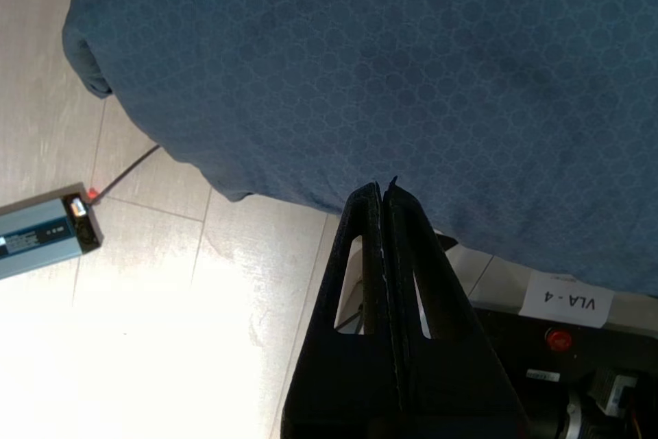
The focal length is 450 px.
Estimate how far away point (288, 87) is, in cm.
18.8
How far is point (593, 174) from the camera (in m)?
0.185
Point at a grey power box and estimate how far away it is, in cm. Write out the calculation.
Location: (41, 234)
Edge pixels: (13, 211), (30, 269)
Apparent span = sqrt((30 - 13)**2 + (269 - 211)**2) = 60 px
True span ~ 9.9 cm
Distance = focal length * true span / apparent span = 450 * 9.9 / 60 = 74.2 cm
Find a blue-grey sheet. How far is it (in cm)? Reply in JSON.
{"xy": [556, 89], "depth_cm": 16.7}
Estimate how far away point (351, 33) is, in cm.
16.9
